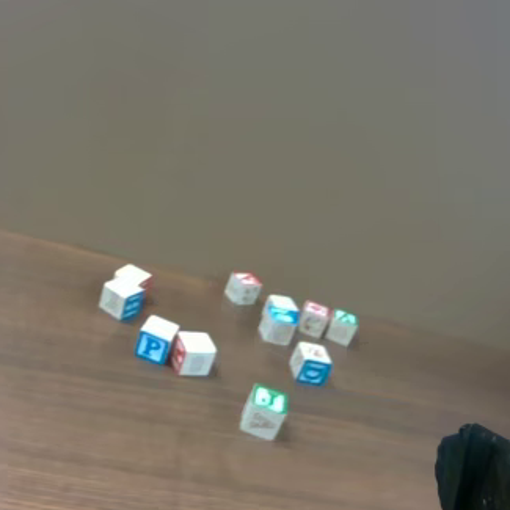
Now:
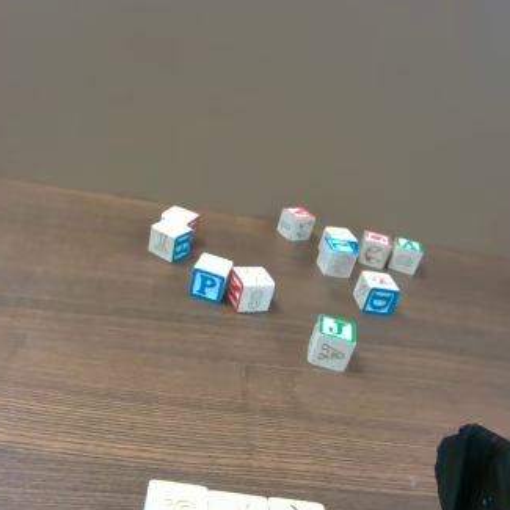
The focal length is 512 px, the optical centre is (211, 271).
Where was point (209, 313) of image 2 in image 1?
[152, 375]
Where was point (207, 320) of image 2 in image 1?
[149, 383]
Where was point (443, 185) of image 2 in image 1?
[380, 264]
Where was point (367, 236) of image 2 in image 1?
[308, 306]
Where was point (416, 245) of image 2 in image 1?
[352, 318]
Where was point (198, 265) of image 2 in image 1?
[145, 328]
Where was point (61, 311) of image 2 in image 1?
[8, 365]
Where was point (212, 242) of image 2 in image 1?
[162, 301]
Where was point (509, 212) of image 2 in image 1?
[437, 292]
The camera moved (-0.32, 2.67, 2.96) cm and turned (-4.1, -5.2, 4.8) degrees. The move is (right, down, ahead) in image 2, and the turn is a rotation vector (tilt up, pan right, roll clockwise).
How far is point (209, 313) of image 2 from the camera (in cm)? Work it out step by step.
Match in image 1: (152, 375)
Lens distortion: small
Corrected for the turn = (152, 375) rotated by (4.1, 5.2, -4.8) degrees = (206, 339)
Disparity in y = 339 - 313 = 26 px
Pixels from centre = 339 - 271 = 68 px
Depth = (focal length × move down - pixels from centre × move ahead) / disparity = (512 × 2.67 - 68 × 2.96) / 26 = (1367.04 - 201.28) / 26 = 1165.76 / 26 = 44.8 cm
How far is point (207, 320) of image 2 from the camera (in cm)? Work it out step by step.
Match in image 1: (149, 383)
Lens distortion: small
Corrected for the turn = (149, 383) rotated by (4.1, 5.2, -4.8) degrees = (204, 347)
Disparity in y = 347 - 320 = 27 px
Pixels from centre = 347 - 271 = 76 px
Depth = (focal length × move down - pixels from centre × move ahead) / disparity = (512 × 2.67 - 76 × 2.96) / 27 = (1367.04 - 224.96) / 27 = 1142.08 / 27 = 42.3 cm
